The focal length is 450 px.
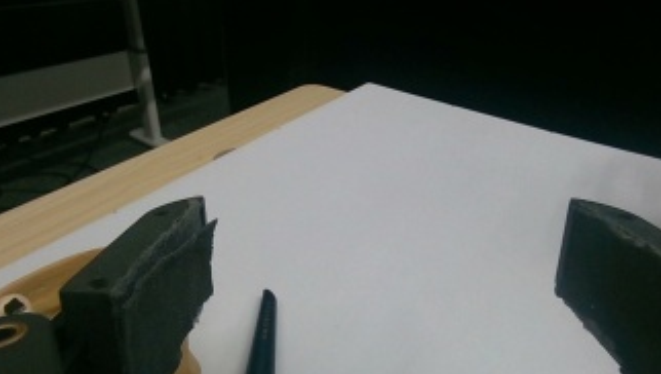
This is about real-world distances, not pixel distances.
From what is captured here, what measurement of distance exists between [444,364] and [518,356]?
0.045m

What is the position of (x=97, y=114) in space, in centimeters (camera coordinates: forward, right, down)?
(207.7, -106.7, -33.4)

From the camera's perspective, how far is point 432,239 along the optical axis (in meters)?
0.341

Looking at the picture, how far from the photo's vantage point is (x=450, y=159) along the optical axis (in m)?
0.451

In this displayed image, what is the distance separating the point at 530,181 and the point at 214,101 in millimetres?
2088

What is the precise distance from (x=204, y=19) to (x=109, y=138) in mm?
777

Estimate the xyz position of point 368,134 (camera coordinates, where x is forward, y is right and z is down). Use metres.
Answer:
(0.491, 0.042, -0.058)

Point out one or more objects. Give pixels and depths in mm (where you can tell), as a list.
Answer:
- pouch [23, 307]
- brush handle [257, 372]: 220 mm

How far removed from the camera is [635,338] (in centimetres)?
6.5

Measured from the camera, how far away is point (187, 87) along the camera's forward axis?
2.357m

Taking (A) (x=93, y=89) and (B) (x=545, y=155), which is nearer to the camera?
(B) (x=545, y=155)

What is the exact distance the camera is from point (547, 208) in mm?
384

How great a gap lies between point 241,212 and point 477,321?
0.194 metres

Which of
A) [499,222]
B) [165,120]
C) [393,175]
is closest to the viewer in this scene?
[499,222]

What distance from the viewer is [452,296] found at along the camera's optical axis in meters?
0.290

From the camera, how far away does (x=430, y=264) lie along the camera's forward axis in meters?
0.316

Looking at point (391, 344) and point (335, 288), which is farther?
point (335, 288)

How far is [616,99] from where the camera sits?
62.4 cm
